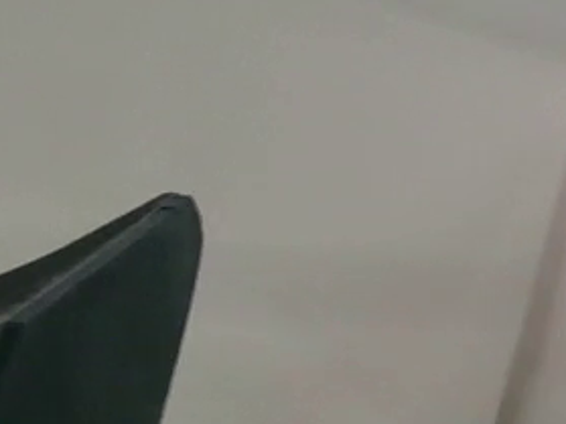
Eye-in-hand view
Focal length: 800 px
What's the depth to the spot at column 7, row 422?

About 9.3 cm from the camera.

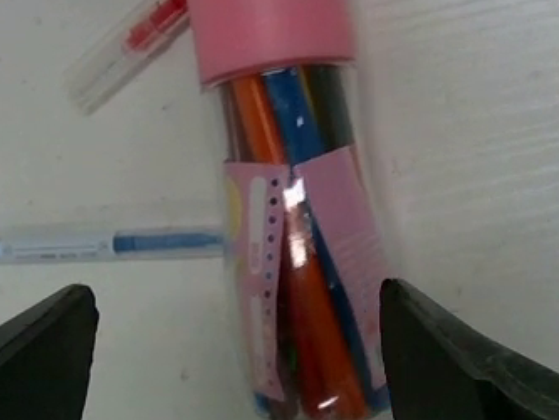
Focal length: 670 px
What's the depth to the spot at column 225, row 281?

About 21.6 cm from the camera.

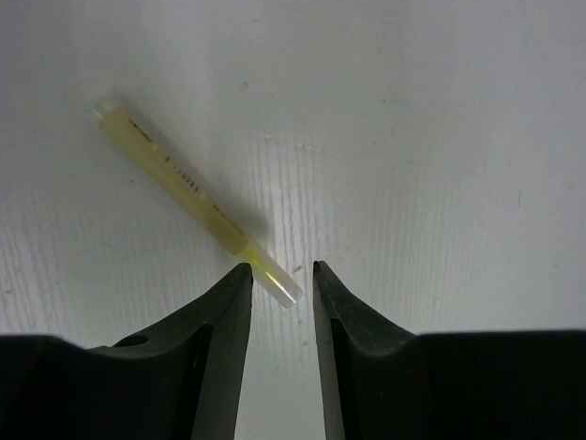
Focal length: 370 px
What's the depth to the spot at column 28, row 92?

About 13.6 cm from the camera.

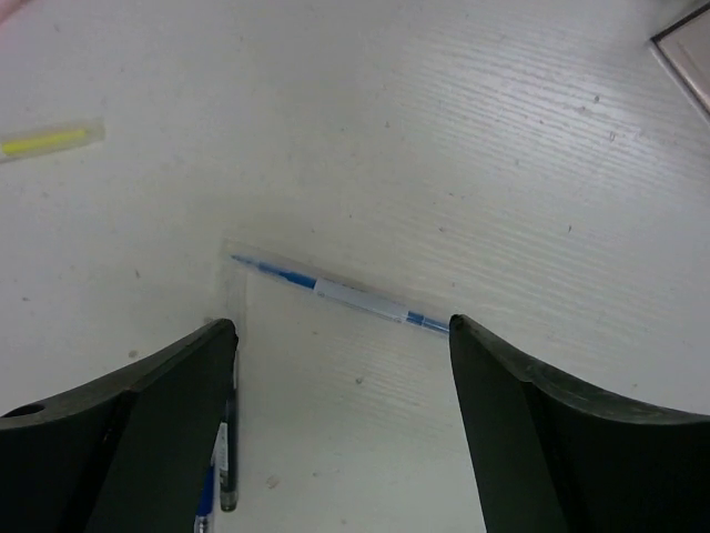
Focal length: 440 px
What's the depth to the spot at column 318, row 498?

About 25.0 cm from the camera.

